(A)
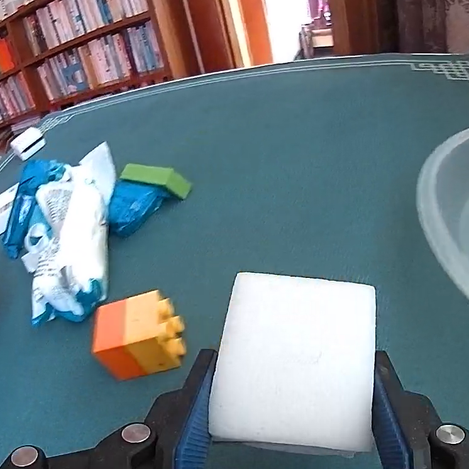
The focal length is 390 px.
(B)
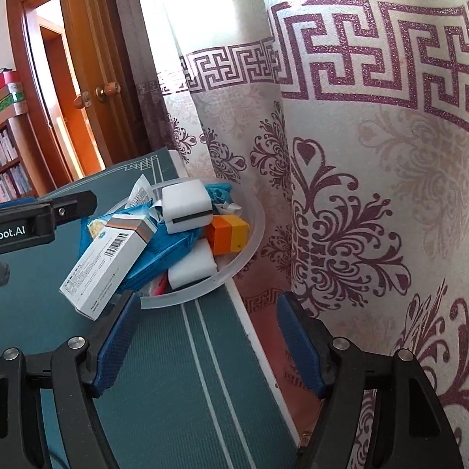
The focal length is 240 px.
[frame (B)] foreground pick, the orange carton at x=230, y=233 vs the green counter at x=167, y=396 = The green counter
